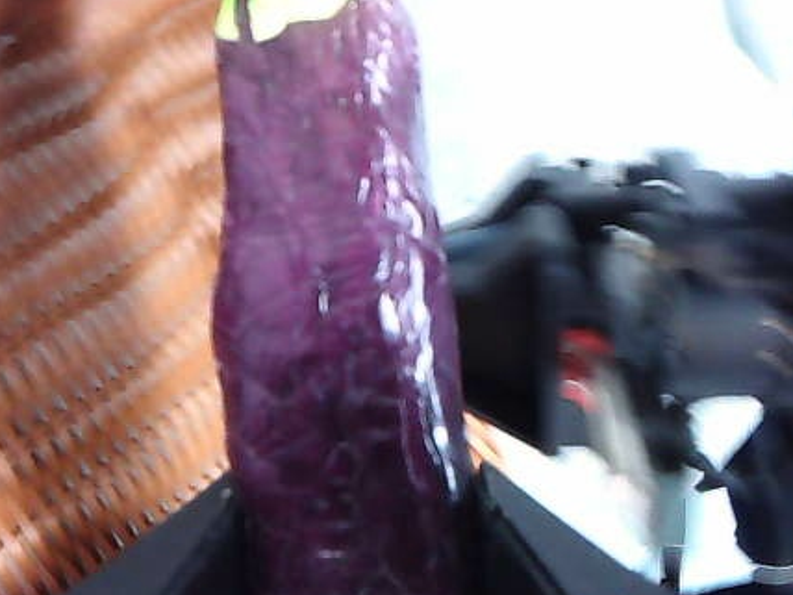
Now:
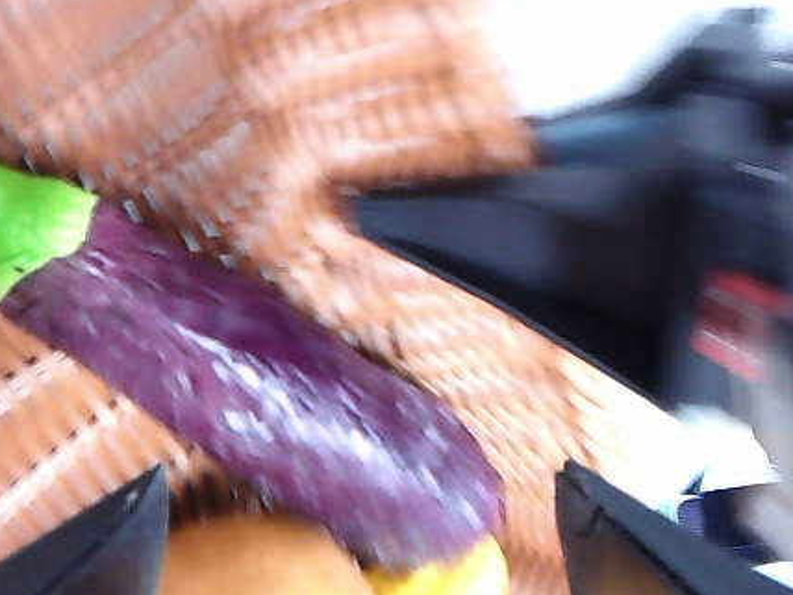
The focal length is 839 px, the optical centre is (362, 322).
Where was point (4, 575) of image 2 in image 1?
on the gripper
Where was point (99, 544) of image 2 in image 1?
on the gripper
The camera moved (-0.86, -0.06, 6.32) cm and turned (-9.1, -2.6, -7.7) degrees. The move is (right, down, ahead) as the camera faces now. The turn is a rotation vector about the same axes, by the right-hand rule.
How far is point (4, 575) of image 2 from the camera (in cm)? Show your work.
Match in image 1: it moves with the camera, so can't triangulate
Depth ≈ 7.9 cm
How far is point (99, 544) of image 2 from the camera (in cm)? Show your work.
Match in image 1: it moves with the camera, so can't triangulate
Depth ≈ 8.7 cm
